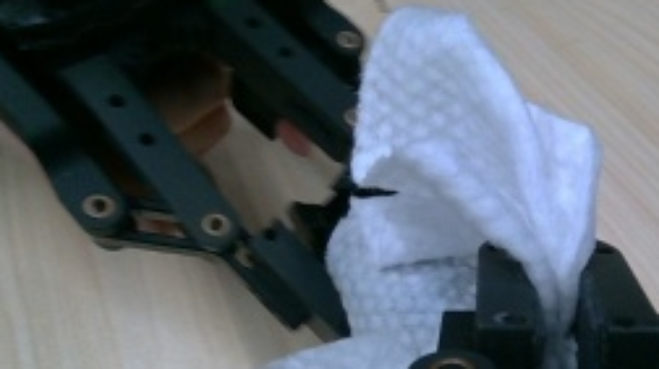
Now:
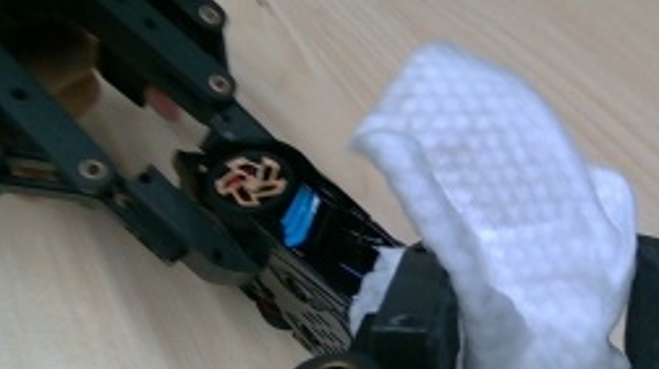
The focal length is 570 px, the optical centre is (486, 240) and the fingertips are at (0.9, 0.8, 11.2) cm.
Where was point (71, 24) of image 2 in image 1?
[206, 56]
